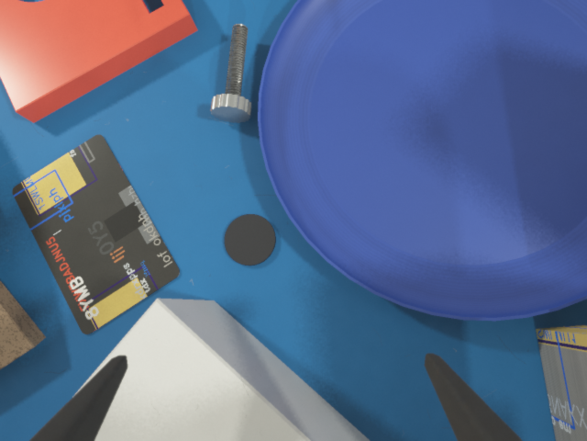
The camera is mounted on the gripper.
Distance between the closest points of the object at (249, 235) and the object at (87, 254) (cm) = 2.4
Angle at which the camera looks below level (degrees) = 78
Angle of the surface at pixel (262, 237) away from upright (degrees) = 90
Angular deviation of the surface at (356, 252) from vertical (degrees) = 69
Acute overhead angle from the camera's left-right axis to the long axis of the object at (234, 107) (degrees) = 85
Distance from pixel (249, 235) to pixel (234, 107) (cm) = 6.0
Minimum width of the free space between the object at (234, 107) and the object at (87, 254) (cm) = 5.3
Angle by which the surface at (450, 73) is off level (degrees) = 0
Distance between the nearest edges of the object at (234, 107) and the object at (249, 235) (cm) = 4.6
